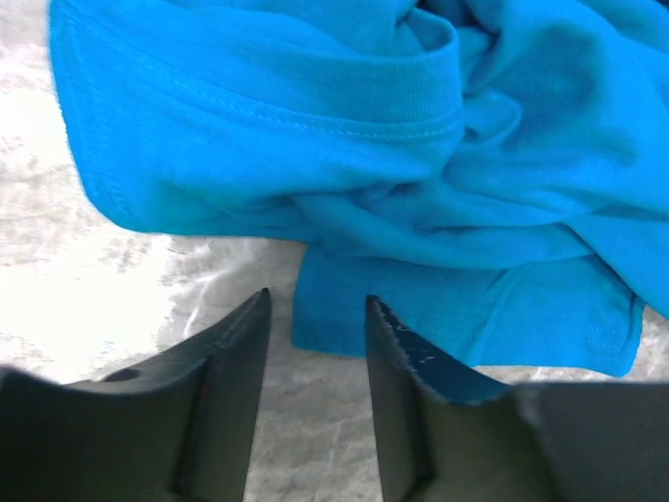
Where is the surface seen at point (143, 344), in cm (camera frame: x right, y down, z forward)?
(-6.7, 3.2, 14.5)

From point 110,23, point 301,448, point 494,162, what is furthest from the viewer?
point 301,448

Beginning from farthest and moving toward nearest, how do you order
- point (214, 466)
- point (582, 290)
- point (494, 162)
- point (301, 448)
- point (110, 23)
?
1. point (582, 290)
2. point (301, 448)
3. point (494, 162)
4. point (110, 23)
5. point (214, 466)

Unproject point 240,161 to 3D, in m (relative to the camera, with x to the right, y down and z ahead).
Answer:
(-0.024, -0.024, 0.107)

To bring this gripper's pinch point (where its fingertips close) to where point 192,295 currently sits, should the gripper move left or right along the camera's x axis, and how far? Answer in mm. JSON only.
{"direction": "left", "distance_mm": 45}

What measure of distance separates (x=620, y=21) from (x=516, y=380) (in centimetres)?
14.6

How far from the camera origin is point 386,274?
0.535 feet

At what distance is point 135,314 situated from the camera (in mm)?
143

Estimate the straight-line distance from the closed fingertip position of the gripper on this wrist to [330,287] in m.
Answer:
0.011

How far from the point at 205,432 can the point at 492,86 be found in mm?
130

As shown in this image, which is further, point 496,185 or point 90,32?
point 496,185

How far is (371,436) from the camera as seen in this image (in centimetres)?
17.4

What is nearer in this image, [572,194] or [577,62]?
[577,62]

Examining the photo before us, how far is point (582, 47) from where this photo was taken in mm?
117

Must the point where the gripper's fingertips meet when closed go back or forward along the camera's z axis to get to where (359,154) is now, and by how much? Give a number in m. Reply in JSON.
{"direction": "back", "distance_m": 0.040}

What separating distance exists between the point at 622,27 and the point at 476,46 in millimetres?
57

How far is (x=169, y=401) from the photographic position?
0.194 feet

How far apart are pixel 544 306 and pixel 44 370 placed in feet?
0.660

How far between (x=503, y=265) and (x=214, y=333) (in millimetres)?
113

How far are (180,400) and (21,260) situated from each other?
10.6 centimetres

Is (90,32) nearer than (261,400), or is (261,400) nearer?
(90,32)

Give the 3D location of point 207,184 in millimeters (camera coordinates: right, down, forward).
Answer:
(-34, -18, 109)

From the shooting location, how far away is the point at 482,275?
0.569 ft

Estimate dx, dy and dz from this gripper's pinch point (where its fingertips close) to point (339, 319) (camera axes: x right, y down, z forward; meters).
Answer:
(0.008, 0.008, 0.011)

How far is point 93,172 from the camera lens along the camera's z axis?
113 millimetres

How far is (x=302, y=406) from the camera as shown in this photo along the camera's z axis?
0.164 metres

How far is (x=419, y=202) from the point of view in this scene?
0.460 feet
